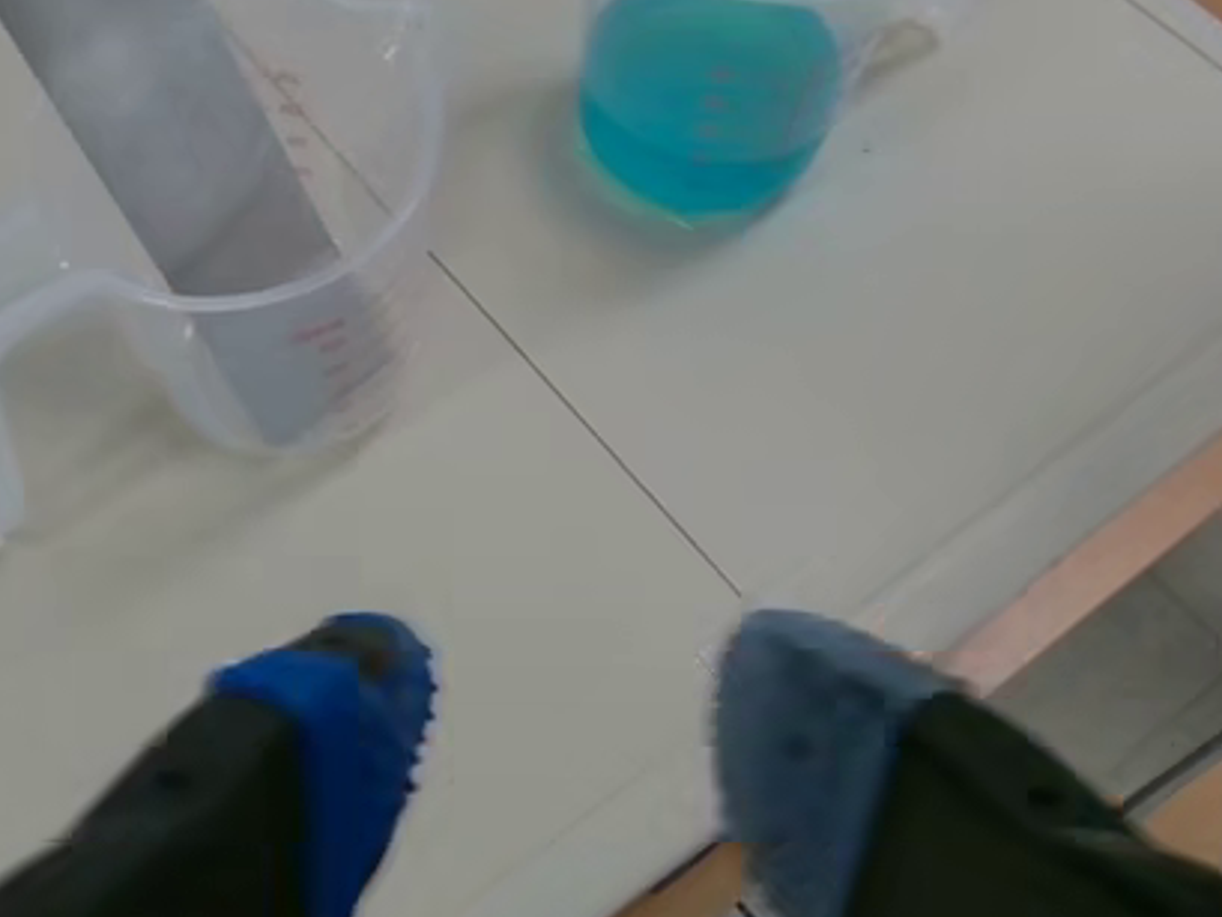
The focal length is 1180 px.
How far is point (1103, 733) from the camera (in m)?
1.32
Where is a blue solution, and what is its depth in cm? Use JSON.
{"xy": [709, 94], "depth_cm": 30.9}
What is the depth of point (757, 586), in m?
0.31
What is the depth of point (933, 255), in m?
0.35
